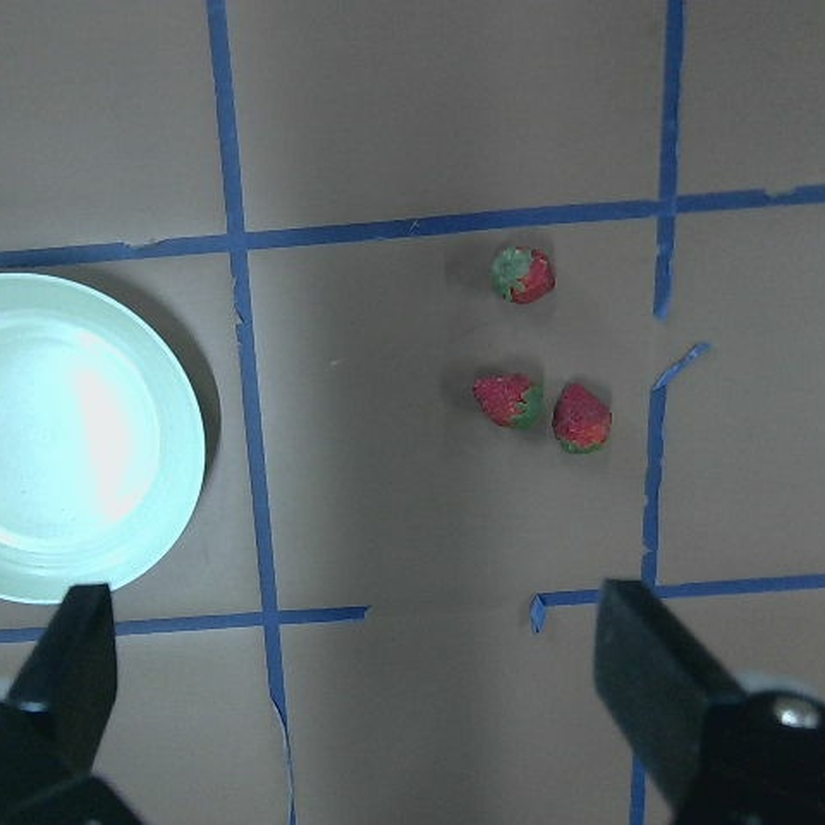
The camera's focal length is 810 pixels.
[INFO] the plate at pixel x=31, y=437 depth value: 47.5 cm
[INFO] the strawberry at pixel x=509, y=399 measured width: 3.6 cm
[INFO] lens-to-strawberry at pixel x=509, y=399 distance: 44.5 cm
